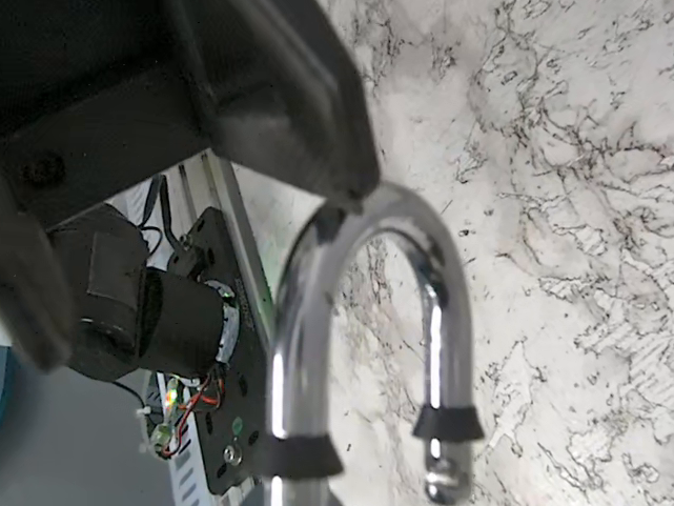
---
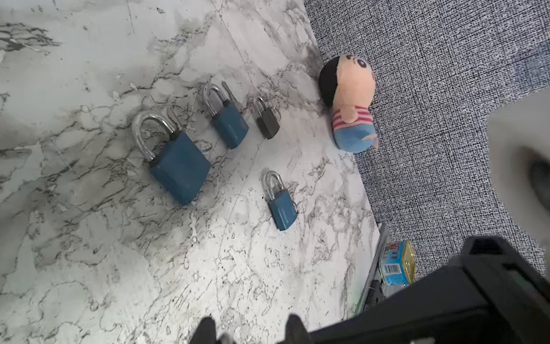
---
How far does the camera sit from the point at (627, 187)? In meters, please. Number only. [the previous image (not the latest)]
0.306
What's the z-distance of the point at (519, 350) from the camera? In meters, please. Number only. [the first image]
0.322
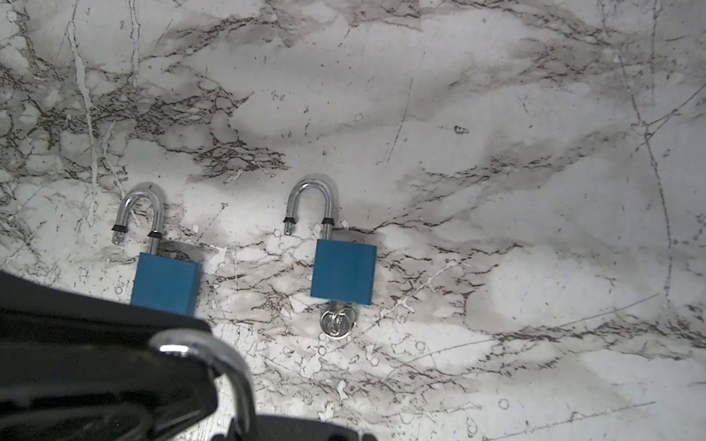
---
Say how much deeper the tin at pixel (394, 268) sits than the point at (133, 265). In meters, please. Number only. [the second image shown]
0.411
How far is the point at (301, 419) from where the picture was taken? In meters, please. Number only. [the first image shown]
0.075
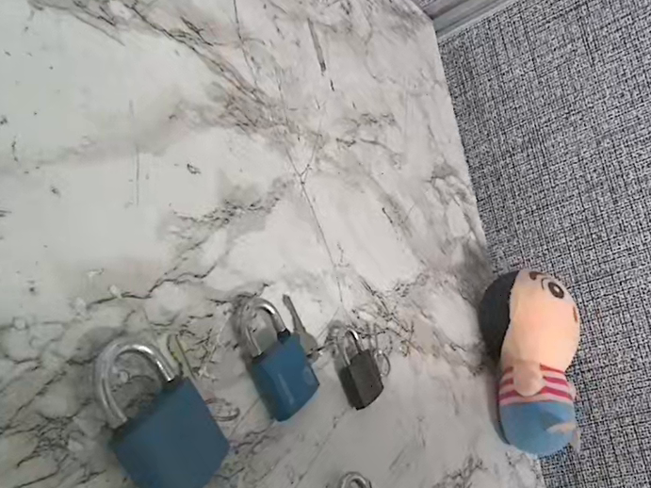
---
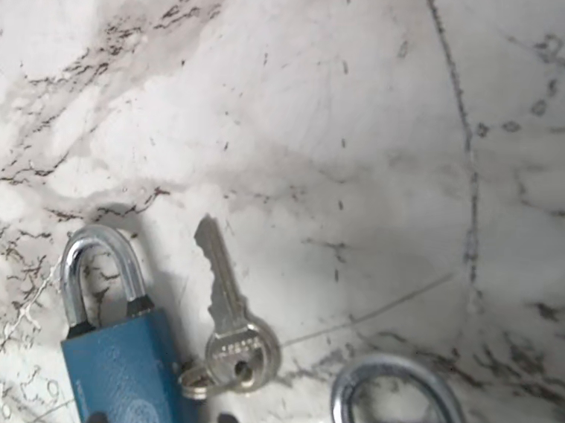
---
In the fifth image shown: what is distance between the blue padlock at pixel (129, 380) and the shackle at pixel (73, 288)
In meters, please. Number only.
0.033
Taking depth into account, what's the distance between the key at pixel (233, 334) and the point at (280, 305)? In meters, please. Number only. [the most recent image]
0.015
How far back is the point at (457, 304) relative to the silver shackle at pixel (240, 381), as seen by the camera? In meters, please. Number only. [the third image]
0.156
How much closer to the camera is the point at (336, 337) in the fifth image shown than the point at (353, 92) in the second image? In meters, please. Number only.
0.418
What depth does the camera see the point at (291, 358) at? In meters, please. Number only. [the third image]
0.234
